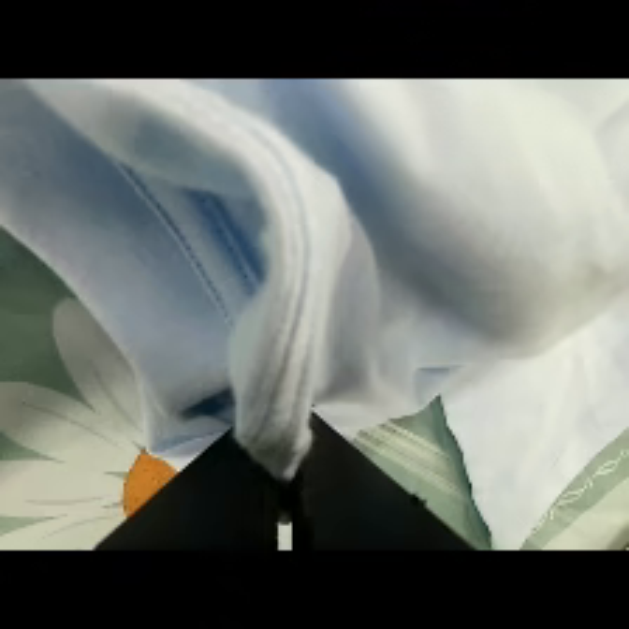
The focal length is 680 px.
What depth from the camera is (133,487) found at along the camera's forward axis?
0.167 metres

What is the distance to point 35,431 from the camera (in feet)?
0.491

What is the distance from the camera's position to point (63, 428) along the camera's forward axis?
0.153 metres

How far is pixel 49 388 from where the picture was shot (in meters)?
0.149

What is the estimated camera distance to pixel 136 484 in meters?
0.168

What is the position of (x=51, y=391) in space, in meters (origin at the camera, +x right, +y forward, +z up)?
(-0.053, 0.149, -0.015)

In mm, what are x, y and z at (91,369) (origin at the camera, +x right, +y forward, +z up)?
(-46, 153, -10)

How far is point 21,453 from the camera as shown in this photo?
0.150m

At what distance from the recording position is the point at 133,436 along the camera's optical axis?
0.539 feet

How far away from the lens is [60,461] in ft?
0.511

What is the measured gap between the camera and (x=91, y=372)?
0.153 metres
